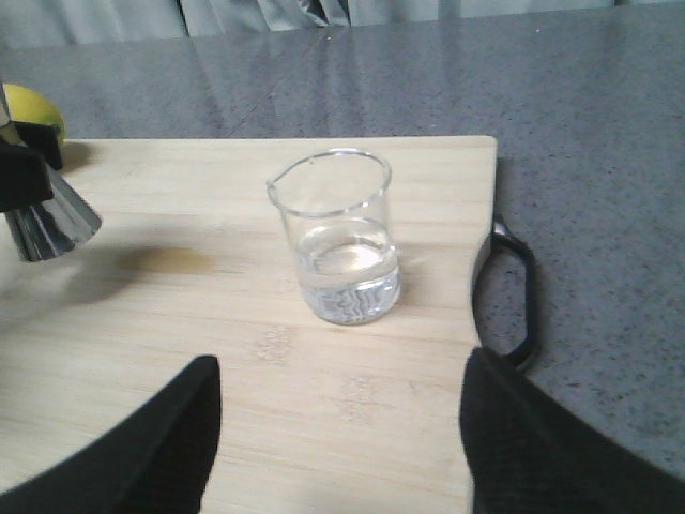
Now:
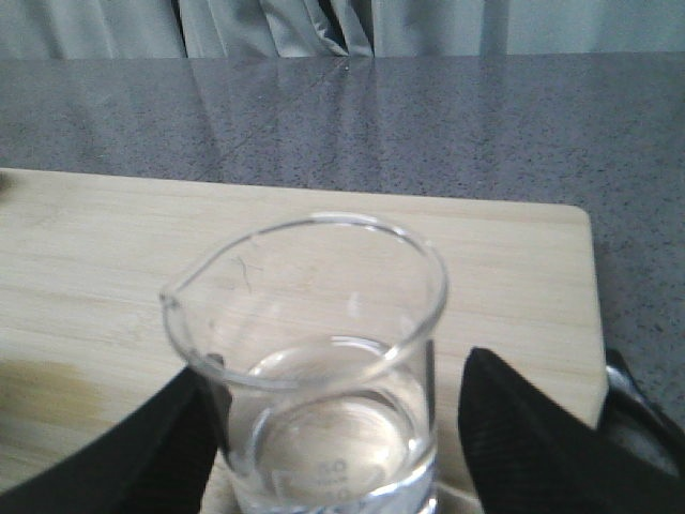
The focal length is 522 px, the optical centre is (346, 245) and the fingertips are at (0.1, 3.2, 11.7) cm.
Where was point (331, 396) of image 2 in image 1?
[343, 242]
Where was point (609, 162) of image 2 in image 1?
[525, 103]
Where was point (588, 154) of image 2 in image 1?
[511, 99]
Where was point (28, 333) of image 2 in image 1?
[154, 235]
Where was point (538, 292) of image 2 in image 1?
[458, 187]
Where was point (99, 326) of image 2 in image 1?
[196, 228]
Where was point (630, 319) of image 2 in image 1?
[519, 201]
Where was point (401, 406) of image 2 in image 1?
[376, 243]
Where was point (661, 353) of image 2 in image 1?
[532, 217]
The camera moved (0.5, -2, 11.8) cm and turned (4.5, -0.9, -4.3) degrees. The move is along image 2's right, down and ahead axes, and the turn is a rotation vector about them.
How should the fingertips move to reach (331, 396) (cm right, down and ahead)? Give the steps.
In image 1: (343, 242)
Lens distortion: small
Without the rotation = (343, 242) rotated by (-4.5, 0.9, 4.3) degrees = (350, 283)
Disparity in y = 283 - 396 = -113 px
Pixels from centre = 283 - 245 = 38 px
Depth = (focal length × move down - pixels from centre × move ahead) / disparity = (522 × (-2) - 38 × 11.8) / (-113) = (-1044 - 448.4) / (-113) = -1492.4 / (-113) = 13.2 cm
Right of the camera = (x - centre x) × depth / focal length = (331 - 346) × 13.2 / 522 = -0.4 cm
Down from the camera = (y - centre y) × depth / focal length = (396 - 245) × 13.2 / 522 = 3.8 cm
Offset = (right, down, depth) - fingertips = (-0.4, 3.8, 13.2) - (0.1, 3.2, 11.7) = (-0.5, 0.6, 1.5) cm
Would closing now pinch that exact spot? maybe
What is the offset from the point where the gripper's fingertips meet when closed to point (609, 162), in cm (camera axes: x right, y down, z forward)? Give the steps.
In image 1: (525, 103)
Lens distortion: small
Without the rotation = (525, 103) rotated by (-4.5, 0.9, 4.3) degrees = (540, 159)
Disparity in x = 540 - 609 = -69 px
Pixels from centre = 540 - 346 = 194 px
Depth = (focal length × move right - pixels from centre × move ahead) / disparity = (522 × 0.5 - 194 × 11.8) / (-69) = (261 - 2289.2) / (-69) = -2028.2 / (-69) = 29.4 cm
Right of the camera = (x - centre x) × depth / focal length = (609 - 346) × 29.4 / 522 = 14.8 cm
Down from the camera = (y - centre y) × depth / focal length = (162 - 245) × 29.4 / 522 = -4.7 cm
Offset = (right, down, depth) - fingertips = (14.8, -4.7, 29.4) - (0.1, 3.2, 11.7) = (14.7, -7.9, 17.7) cm
Would closing now pinch that exact spot? no
